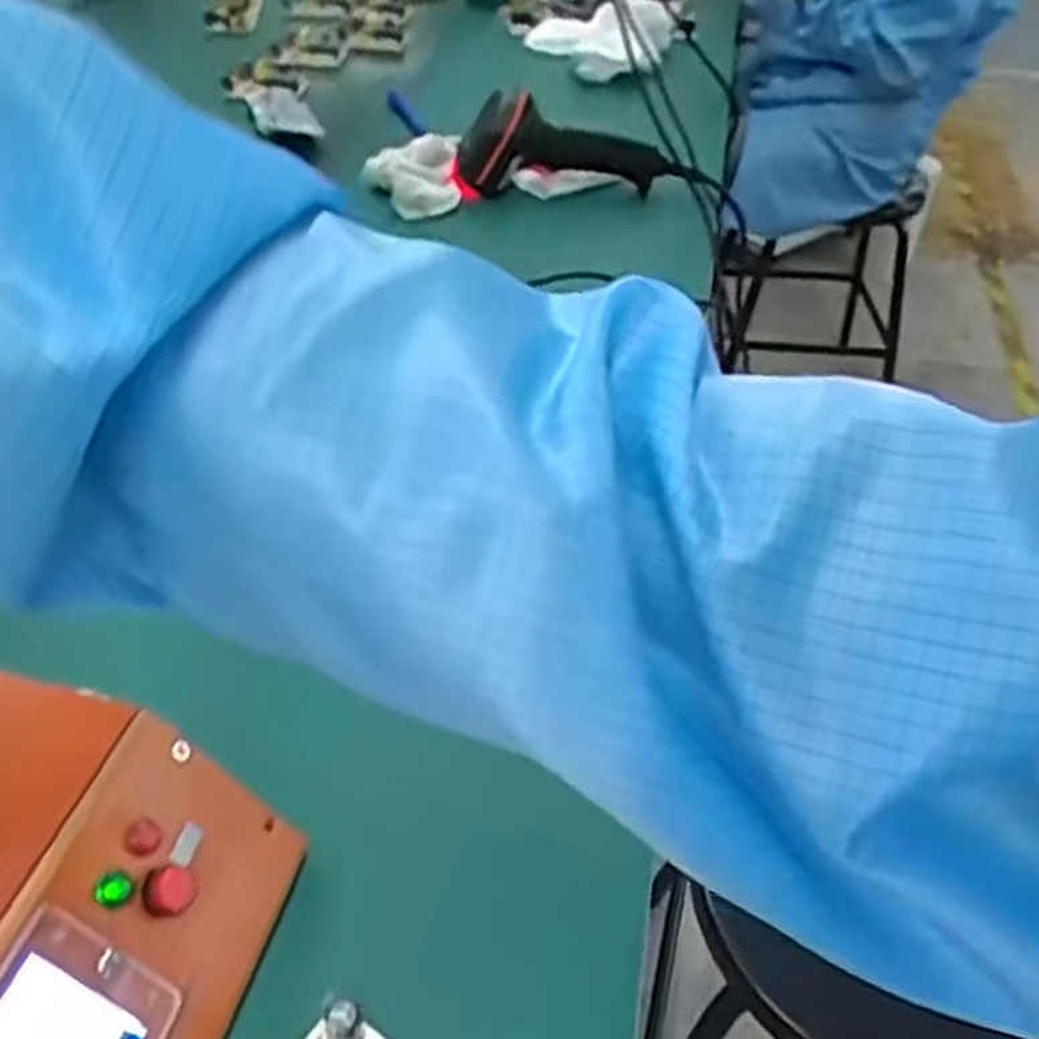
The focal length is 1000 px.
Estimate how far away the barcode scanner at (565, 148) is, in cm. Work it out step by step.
Opposite edges: (456, 161), (668, 159)
Real size ≈ 17.9 cm
Size in the image = √((668 - 456)² + (161 - 159)²) = 212 px
Depth = focal length × real size / size in the image = 1000 × 17.9 / 212 = 84.4 cm
